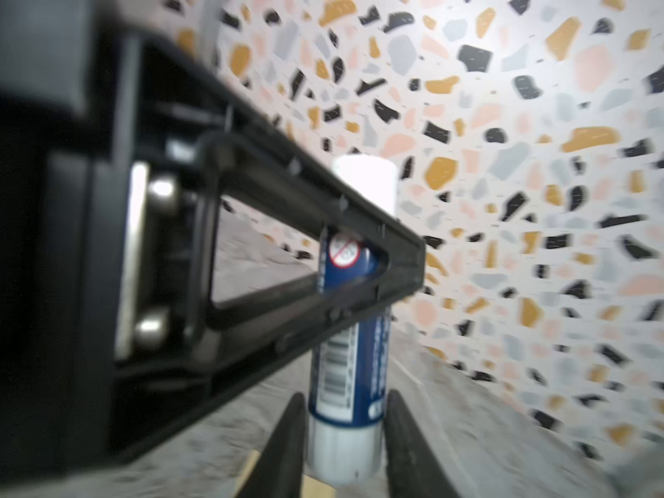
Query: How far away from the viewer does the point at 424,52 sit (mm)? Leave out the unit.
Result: 506
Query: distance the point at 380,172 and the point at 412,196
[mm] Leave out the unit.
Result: 530
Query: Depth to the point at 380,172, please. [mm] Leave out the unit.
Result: 84
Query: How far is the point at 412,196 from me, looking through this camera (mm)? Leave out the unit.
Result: 584
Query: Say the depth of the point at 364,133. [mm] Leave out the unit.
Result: 587
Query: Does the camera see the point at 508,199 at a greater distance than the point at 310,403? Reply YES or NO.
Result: YES
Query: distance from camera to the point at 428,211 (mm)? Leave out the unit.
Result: 578
